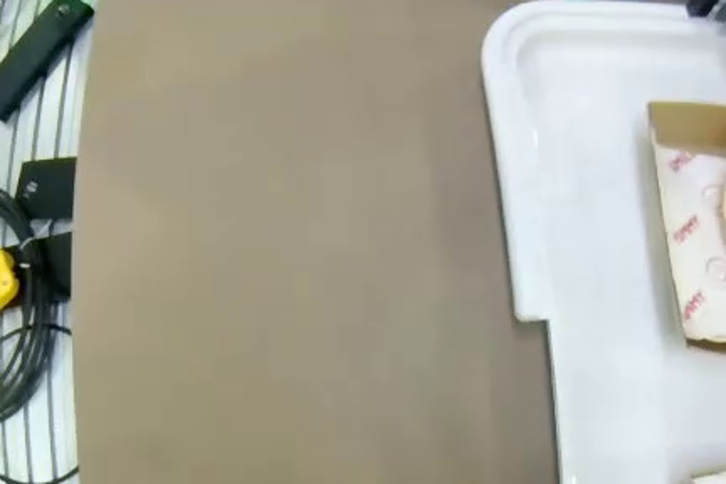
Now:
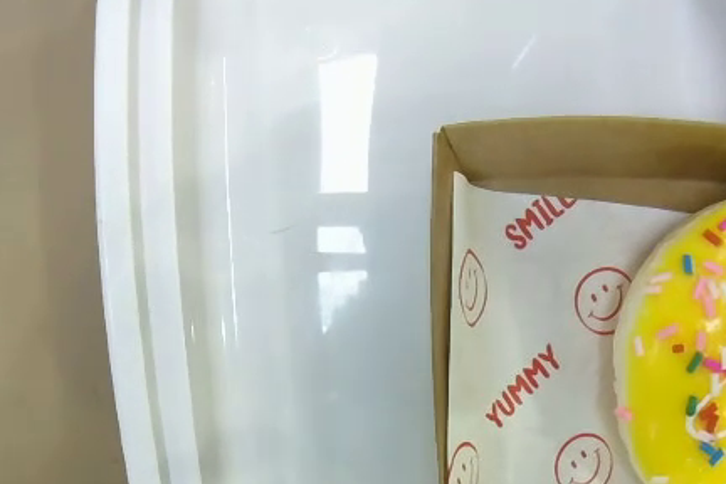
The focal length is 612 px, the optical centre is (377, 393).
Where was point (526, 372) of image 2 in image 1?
[687, 224]
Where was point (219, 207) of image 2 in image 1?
[542, 152]
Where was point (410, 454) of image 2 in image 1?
[641, 273]
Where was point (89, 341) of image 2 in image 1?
[463, 222]
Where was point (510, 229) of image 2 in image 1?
[670, 163]
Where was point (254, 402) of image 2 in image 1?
[563, 245]
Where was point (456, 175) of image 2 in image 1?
[647, 137]
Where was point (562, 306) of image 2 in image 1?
[697, 199]
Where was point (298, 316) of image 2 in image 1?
[582, 204]
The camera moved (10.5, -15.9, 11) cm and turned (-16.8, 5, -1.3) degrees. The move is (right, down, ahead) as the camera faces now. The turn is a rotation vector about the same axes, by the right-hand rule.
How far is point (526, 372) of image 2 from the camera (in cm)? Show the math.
Match in image 1: (687, 224)
Lens distortion: too large to triangulate
Estimated depth ≈ 15.1 cm
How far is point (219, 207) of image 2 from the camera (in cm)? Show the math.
Match in image 1: (542, 152)
Lens distortion: too large to triangulate
Estimated depth ≈ 14.3 cm
